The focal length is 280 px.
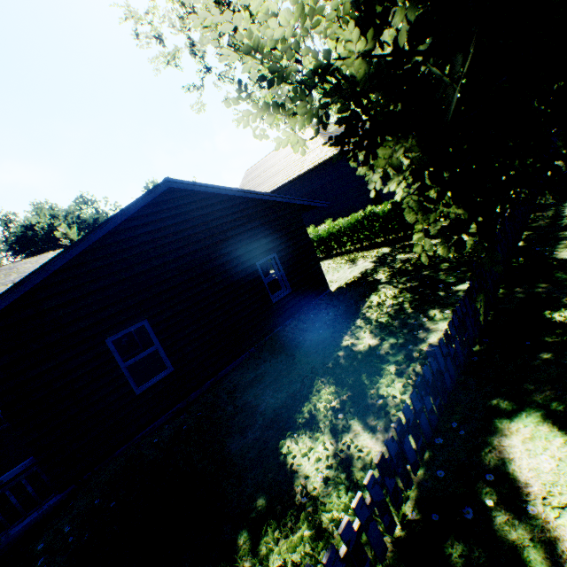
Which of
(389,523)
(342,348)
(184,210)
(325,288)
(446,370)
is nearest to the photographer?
(389,523)

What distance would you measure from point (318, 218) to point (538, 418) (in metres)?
22.2

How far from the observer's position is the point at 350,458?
11.6 feet

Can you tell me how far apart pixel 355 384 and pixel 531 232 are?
24.6 feet

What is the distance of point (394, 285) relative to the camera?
27.5 feet

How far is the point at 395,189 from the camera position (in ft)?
7.00

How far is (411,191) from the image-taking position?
8.26 feet

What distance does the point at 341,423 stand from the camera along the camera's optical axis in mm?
4219

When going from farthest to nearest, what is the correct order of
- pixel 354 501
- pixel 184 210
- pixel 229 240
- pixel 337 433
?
pixel 229 240 → pixel 184 210 → pixel 337 433 → pixel 354 501

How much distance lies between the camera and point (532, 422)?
111 inches

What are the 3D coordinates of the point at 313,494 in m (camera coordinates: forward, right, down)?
(3.40, 0.36, 2.53)

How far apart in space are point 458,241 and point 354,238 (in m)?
16.0

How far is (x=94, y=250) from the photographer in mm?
6879

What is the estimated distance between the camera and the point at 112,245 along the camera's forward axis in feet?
23.4

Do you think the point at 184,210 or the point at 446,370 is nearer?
the point at 446,370

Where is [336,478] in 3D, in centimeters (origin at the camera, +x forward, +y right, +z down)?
(332, 62, 229)

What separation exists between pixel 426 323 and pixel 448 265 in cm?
345

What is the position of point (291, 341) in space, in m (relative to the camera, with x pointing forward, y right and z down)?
(7.52, 0.20, 1.54)

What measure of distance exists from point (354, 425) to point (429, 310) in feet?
11.4

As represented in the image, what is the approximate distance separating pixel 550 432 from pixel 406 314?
400cm

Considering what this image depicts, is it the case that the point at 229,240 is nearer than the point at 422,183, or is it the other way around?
the point at 422,183

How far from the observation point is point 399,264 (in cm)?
1023

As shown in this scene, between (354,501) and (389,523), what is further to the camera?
(389,523)
